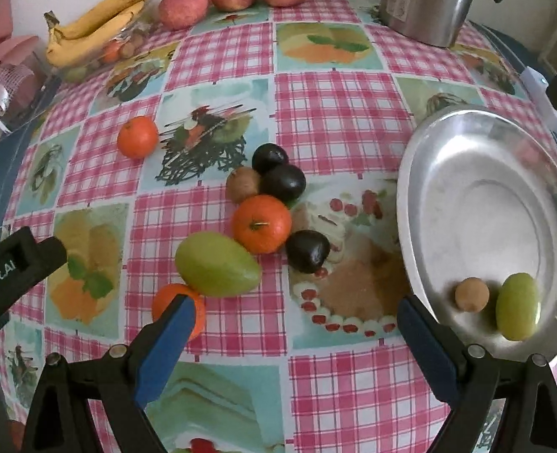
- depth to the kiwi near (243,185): 16.3 cm
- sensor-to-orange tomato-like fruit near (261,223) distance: 14.2 cm
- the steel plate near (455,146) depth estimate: 17.5 cm
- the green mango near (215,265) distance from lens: 13.7 cm
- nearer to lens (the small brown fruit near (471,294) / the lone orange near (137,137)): The small brown fruit
